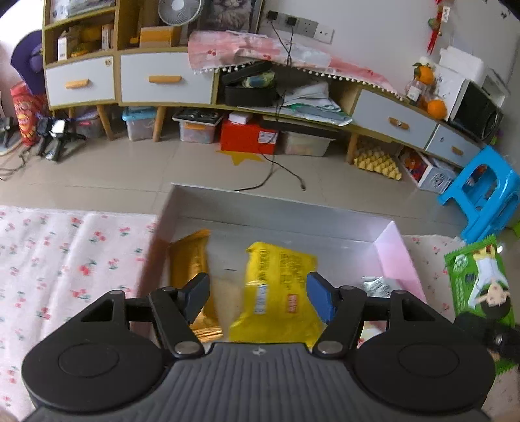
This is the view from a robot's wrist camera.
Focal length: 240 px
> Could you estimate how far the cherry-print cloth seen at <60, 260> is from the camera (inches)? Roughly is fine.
7 in
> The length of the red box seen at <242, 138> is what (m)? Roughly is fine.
0.22 m
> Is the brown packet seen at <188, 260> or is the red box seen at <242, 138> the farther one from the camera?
the red box
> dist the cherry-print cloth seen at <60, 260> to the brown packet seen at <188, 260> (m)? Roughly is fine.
0.14 m
